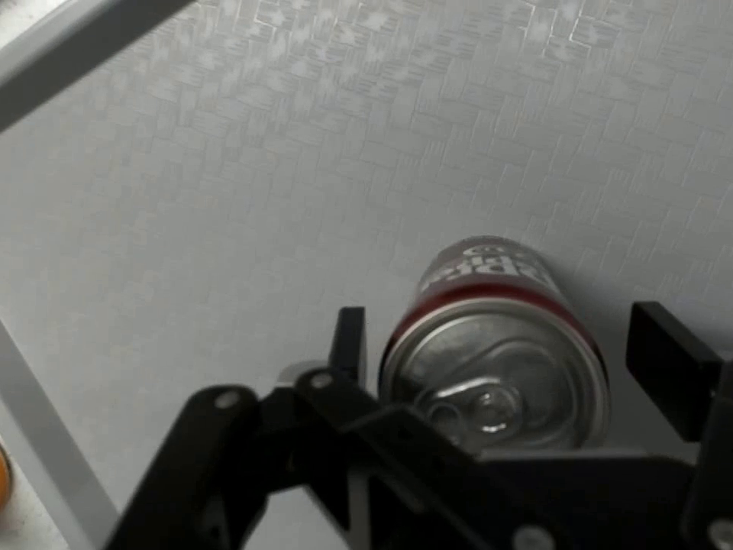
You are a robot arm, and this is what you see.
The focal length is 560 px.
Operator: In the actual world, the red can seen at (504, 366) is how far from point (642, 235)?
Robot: ~5 inches
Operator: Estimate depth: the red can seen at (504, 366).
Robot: ~5 inches
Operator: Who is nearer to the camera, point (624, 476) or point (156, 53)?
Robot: point (624, 476)
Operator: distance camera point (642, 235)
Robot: ~8 inches
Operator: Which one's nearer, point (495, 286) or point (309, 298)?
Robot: point (495, 286)
